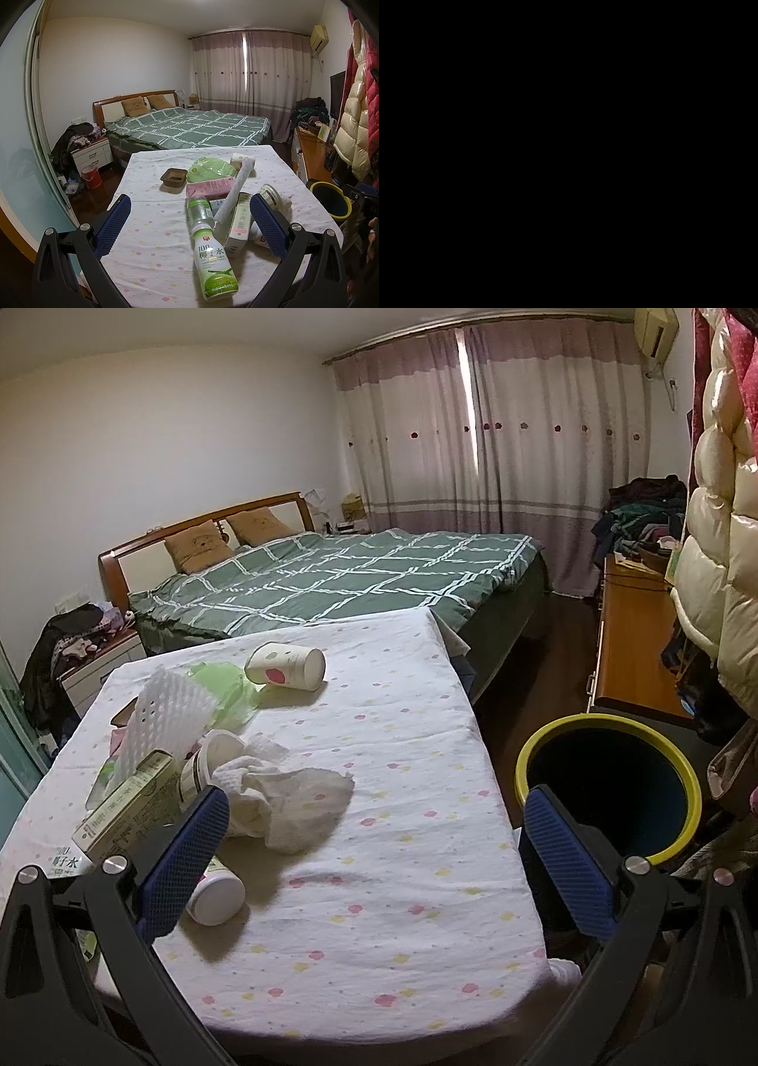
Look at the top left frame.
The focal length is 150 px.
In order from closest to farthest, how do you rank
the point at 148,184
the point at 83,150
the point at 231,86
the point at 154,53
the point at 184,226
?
the point at 184,226, the point at 148,184, the point at 83,150, the point at 154,53, the point at 231,86

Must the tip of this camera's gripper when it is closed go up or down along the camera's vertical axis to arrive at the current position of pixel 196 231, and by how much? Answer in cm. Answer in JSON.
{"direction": "down", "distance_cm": 10.5}

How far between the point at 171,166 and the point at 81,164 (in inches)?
64.96

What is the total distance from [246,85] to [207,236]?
129.29 inches

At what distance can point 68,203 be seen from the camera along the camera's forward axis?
1.217 meters

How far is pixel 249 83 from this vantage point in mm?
2677

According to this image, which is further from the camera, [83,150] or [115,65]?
[115,65]

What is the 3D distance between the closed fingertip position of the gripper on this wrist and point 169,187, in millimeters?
309

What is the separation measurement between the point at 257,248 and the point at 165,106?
9.245 feet

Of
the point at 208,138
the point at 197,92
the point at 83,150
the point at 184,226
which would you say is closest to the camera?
the point at 184,226

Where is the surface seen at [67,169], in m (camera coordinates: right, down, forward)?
(-1.569, 0.177, 1.423)

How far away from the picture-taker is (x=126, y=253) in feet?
0.746

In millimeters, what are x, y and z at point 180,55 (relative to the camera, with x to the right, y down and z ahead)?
(-176, -2512, 3014)

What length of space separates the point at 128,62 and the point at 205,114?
1.736 m

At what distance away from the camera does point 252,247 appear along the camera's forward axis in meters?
0.228

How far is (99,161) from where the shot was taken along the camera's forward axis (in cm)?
176.5

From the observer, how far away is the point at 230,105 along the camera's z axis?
3.129 metres

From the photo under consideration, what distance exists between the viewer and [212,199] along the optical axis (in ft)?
1.115

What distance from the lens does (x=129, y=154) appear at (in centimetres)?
163.4

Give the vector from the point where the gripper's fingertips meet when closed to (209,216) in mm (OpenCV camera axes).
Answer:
(43, 84, 136)

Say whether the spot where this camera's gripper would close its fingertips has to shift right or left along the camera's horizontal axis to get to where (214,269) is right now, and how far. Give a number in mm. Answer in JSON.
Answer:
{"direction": "right", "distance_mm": 38}

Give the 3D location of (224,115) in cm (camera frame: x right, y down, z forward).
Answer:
(61.6, -68.6, 232.8)

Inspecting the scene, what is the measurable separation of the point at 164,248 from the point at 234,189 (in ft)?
0.603

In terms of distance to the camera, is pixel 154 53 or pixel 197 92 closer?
pixel 154 53

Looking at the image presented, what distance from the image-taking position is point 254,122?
187.7cm

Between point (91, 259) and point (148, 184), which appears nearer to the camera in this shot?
point (91, 259)

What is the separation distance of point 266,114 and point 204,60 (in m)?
1.965
